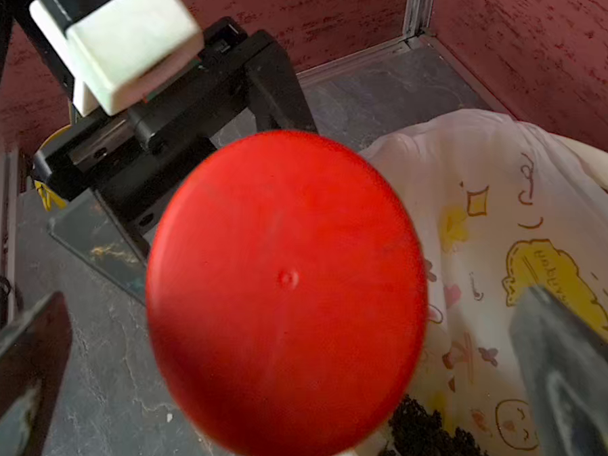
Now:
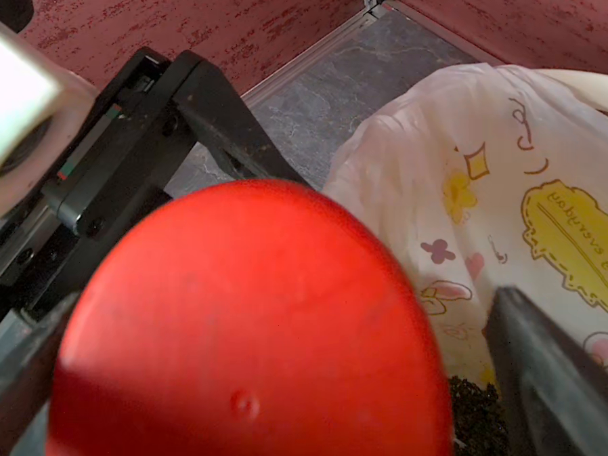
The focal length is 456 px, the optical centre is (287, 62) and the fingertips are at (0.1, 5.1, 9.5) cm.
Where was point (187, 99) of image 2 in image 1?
[257, 69]
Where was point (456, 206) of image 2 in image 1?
[447, 236]
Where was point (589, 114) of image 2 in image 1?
[591, 188]
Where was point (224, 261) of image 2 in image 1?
[290, 181]
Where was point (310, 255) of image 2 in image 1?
[351, 196]
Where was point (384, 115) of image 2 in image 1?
[404, 135]
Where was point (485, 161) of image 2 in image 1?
[484, 203]
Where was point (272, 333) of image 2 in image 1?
[315, 239]
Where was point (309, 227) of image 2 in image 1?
[354, 178]
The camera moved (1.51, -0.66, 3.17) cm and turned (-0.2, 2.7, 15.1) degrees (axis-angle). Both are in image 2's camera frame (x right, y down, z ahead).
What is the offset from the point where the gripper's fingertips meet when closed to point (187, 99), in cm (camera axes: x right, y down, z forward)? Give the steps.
Same point in image 1: (257, 69)
Lens distortion: small
Corrected for the turn = (257, 69) rotated by (0.2, -2.7, -15.1) degrees = (238, 78)
Disparity in x = 238 − 187 = 51 px
Pixels from centre = 238 − 287 = -49 px
Depth = (focal length × move right − pixels from centre × move ahead) / disparity = (456 × 1.51 − (-49) × 3.17) / 51 = (688.56 − (-155.33)) / 51 = 843.89 / 51 = 16.5 cm
Right of the camera = (x − centre x) × depth / focal length = (187 − 287) × 16.5 / 456 = -3.6 cm
Down from the camera = (y − centre y) × depth / focal length = (99 − 62) × 16.5 / 456 = 1.3 cm
Offset = (right, down, depth) − fingertips = (-3.6, 1.3, 16.5) − (0.1, 5.1, 9.5) = (-3.7, -3.8, 7.0) cm
Between the fingers? no
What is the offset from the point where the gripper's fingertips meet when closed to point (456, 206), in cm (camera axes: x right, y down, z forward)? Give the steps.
Same point in image 1: (447, 236)
Lens distortion: small, but non-square pixels can throw off triangulation
Depth ≈ 29.9 cm
Right of the camera ≈ 11.1 cm
Down from the camera ≈ 8.8 cm
Offset = (right, down, depth) − fingertips = (11.1, 8.8, 29.9) − (0.1, 5.1, 9.5) = (11.0, 3.7, 20.4) cm
Between the fingers? no
